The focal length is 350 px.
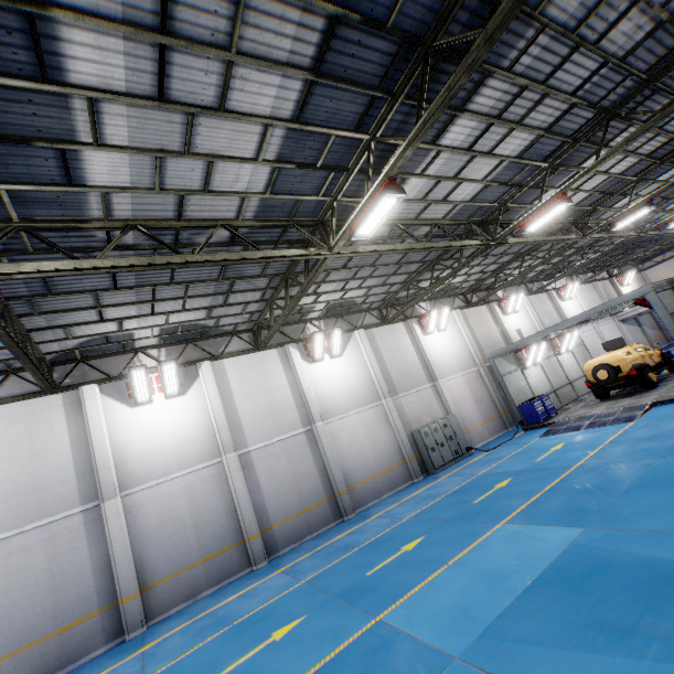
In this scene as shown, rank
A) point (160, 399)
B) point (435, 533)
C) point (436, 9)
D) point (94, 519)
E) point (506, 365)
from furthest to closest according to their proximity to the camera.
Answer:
point (506, 365) > point (160, 399) > point (94, 519) > point (435, 533) > point (436, 9)

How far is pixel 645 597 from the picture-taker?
479cm

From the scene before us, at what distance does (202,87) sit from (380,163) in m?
4.58

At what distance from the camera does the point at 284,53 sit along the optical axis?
18.4 ft

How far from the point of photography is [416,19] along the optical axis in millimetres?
5898

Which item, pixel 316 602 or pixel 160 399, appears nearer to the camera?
pixel 316 602

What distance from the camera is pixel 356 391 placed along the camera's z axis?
1746 cm

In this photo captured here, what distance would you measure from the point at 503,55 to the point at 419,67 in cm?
207

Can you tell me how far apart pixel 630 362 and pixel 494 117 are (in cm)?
1474

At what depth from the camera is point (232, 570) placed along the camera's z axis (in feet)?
40.2

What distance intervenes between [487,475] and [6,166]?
15650 millimetres

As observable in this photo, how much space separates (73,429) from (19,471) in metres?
1.74

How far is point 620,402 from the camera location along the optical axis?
1647 cm

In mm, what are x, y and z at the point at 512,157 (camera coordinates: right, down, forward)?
(5258, -5393, 10761)

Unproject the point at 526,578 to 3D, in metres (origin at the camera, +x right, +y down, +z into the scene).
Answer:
(3.31, 4.23, 6.16)

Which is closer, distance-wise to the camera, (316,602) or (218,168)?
(218,168)

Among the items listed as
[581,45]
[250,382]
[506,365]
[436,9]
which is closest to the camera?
[436,9]

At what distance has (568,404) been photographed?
21.2 meters

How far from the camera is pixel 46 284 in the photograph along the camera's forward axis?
8.40m

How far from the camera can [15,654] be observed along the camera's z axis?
30.5ft

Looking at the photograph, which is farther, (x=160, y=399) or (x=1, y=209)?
(x=160, y=399)

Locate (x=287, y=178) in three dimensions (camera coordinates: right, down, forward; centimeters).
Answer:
(-115, -365, 817)

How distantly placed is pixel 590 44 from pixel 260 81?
726 cm
